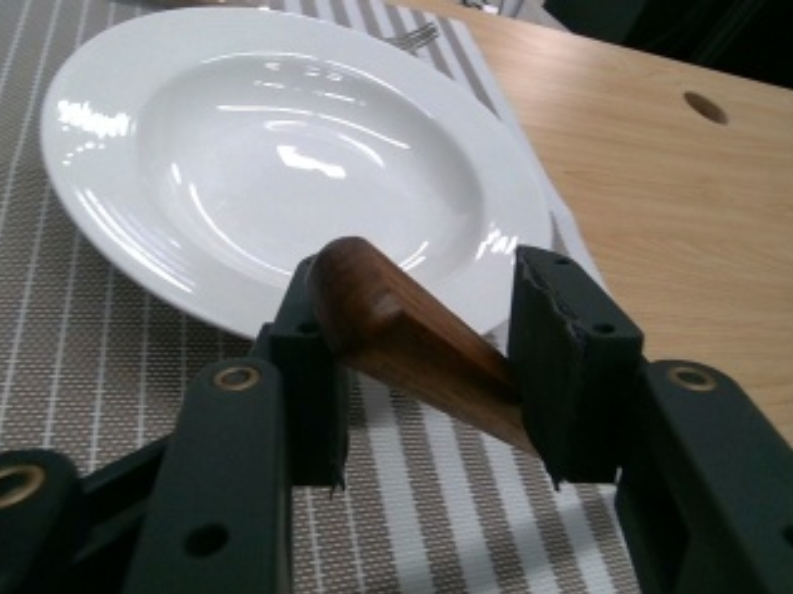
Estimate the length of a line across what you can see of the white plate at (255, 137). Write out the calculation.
Actual span ≈ 20.6 cm
Edges: (49, 172), (532, 172)
Span in pixels = 532 − 49 = 483 px
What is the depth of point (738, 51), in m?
1.50
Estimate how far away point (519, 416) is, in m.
0.10
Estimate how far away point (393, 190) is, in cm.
27.5
